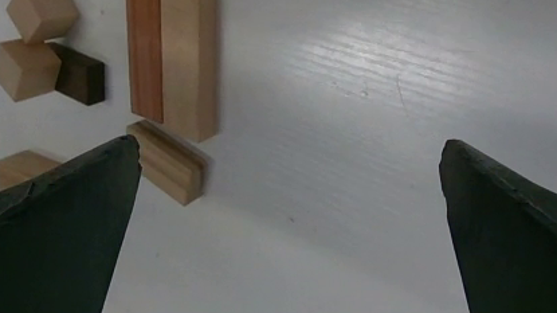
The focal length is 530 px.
**Question:** Which half of the picture would contain the tan wood block at x=191, y=8, right or left, after a flip that keeps the left and right edges where they are?
**Answer:** left

**Question:** If the gripper was sweeping rightward in the camera view to line up with the tan wood block at x=191, y=8 and stopped now, which describes its error, overshot or stopped short?
**Answer:** overshot

